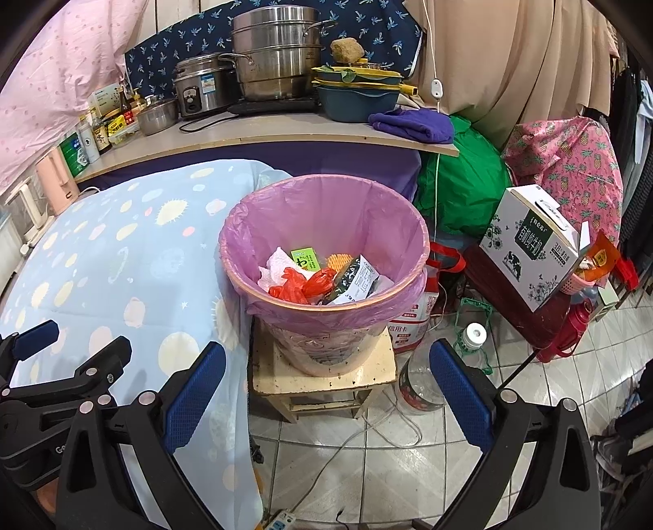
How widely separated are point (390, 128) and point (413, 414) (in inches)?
35.90

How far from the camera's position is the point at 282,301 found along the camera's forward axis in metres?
0.214

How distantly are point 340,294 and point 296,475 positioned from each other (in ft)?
2.476

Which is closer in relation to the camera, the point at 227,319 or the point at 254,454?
the point at 227,319

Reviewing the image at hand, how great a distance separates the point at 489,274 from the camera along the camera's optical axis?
2.061 ft

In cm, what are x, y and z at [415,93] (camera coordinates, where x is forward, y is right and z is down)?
(60.6, 27.2, -56.5)

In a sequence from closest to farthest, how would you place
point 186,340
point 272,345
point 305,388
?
point 186,340 → point 305,388 → point 272,345

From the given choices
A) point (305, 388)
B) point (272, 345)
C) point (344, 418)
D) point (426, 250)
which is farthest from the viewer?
point (344, 418)

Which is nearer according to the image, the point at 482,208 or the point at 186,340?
the point at 186,340

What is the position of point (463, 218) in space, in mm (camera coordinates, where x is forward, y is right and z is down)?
(635, 384, -157)

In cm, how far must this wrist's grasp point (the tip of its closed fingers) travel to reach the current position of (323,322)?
9.9

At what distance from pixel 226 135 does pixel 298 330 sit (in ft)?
1.737

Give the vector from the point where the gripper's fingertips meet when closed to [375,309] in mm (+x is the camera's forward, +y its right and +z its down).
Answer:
(92, 41, -5)

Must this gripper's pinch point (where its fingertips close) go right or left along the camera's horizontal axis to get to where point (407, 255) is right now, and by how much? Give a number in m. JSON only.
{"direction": "right", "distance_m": 0.100}

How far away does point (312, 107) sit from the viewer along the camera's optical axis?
2.001 ft

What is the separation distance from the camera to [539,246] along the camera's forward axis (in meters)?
0.462

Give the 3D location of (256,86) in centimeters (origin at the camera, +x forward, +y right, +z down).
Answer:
(57.9, -21.6, -56.1)

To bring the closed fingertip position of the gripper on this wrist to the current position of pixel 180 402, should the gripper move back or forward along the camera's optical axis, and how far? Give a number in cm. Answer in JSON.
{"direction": "back", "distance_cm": 6.5}

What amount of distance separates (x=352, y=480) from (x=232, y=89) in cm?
147.1

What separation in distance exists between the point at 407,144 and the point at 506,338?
1049mm

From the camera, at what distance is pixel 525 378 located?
824 millimetres

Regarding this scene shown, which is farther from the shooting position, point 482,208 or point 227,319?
point 482,208

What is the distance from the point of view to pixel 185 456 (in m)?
0.149

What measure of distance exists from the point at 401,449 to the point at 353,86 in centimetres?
108.9

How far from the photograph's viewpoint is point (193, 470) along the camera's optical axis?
0.143m

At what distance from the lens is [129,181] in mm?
462

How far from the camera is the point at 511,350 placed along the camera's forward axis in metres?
0.935
